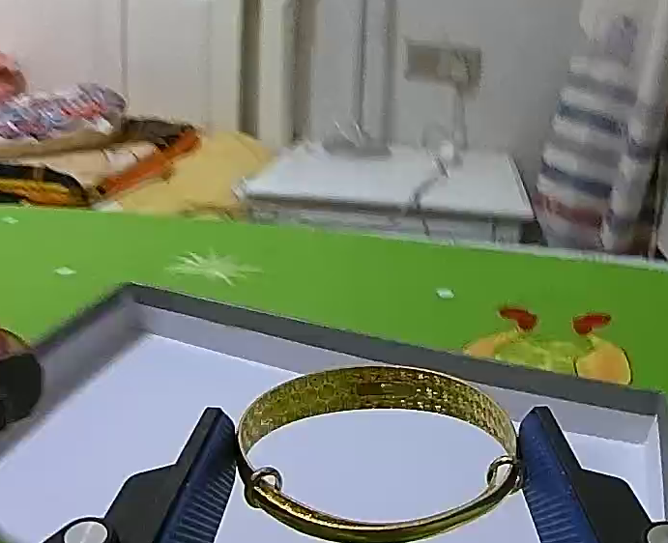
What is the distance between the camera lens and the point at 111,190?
1088 millimetres

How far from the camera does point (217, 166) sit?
1.236m

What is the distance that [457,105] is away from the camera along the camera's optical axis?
1.347 meters

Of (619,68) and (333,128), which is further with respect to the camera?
(333,128)

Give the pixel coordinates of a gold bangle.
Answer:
[378, 391]

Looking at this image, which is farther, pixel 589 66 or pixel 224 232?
pixel 589 66

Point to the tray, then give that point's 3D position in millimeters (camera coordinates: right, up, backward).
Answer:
[139, 391], at (-99, -60, -288)

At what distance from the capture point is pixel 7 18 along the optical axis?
1414mm

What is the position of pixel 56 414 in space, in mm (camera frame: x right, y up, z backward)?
(-138, -70, -267)

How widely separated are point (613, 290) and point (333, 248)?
212mm

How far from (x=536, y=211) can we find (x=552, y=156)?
112 mm

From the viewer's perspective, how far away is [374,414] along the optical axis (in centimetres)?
27.5

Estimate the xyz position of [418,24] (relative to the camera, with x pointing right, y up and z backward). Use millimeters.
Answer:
(188, 570, -1286)

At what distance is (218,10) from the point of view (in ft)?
4.318

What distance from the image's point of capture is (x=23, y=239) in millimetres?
469

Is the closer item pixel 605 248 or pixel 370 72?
pixel 605 248

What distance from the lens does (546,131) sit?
52.21 inches

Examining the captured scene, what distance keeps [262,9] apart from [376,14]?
266mm

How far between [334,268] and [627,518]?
1.169ft
